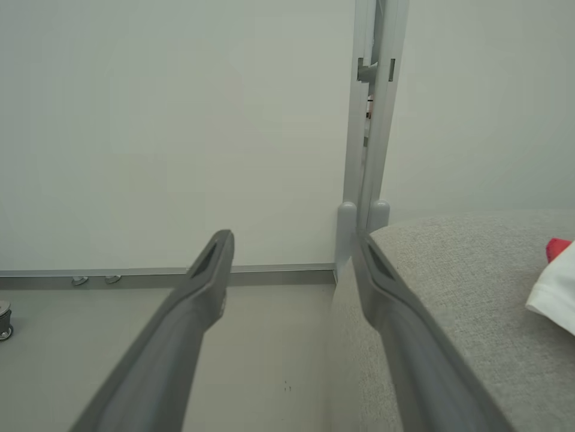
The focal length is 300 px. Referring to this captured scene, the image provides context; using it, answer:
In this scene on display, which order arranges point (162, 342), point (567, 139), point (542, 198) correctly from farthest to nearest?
point (542, 198)
point (567, 139)
point (162, 342)

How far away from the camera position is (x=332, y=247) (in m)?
0.670

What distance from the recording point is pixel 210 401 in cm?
48.9

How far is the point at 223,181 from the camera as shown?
1.932ft

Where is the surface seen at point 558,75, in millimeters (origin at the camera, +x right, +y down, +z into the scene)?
(478, -248, 502)

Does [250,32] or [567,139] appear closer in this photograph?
[250,32]

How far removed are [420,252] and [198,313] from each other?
0.252 metres

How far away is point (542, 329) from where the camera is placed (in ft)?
0.611

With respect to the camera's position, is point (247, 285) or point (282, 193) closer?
point (282, 193)

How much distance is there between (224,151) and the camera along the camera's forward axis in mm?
560

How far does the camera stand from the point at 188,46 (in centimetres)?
47.5

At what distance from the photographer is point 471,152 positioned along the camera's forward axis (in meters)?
0.568

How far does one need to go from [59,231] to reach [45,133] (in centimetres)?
22.3

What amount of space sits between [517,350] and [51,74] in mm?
713

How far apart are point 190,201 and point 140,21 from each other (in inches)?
12.68

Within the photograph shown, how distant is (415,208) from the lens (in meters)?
0.623

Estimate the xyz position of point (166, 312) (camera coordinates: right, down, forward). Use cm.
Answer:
(-3.2, 2.5, 7.5)

